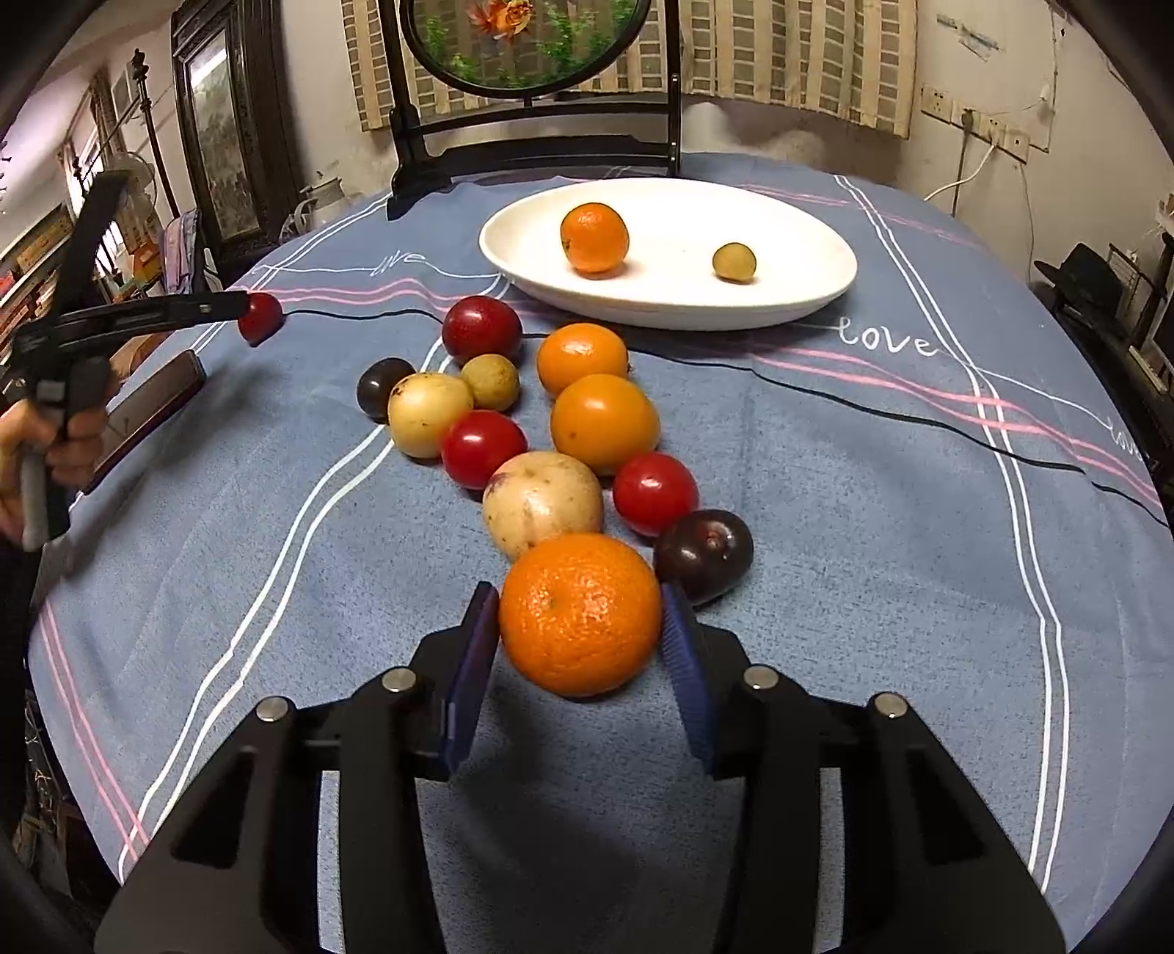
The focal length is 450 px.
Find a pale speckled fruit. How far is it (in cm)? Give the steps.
Pixel: (543, 503)
Edges: (484, 519), (597, 480)
Apparent span = √((597 − 484)² + (519 − 480)²) = 120 px
Actual span ≈ 3.8 cm
Distance = focal length × actual span / apparent span = 450 × 3.8 / 120 = 14.2 cm
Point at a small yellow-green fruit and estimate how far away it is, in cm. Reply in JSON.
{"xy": [734, 263], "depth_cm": 24.2}
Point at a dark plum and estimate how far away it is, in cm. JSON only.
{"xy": [704, 553], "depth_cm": 12.1}
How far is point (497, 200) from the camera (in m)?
0.414
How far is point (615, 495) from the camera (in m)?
0.142
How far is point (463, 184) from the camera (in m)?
0.481
